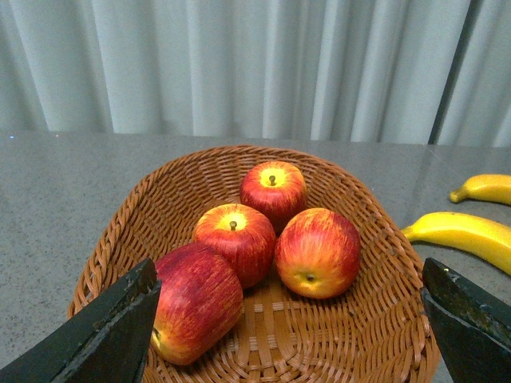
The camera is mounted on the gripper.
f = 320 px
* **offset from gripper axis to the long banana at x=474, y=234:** right 22.0cm; down 13.0cm
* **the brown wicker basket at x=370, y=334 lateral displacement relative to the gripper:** right 7.3cm
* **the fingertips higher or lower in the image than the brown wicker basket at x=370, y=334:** higher
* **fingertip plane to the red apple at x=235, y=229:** 12.8cm
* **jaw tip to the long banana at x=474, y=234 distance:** 31.7cm
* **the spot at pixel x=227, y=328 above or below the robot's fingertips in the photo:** below
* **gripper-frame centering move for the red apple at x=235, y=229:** left 2.5cm; down 7.9cm
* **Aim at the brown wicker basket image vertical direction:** down
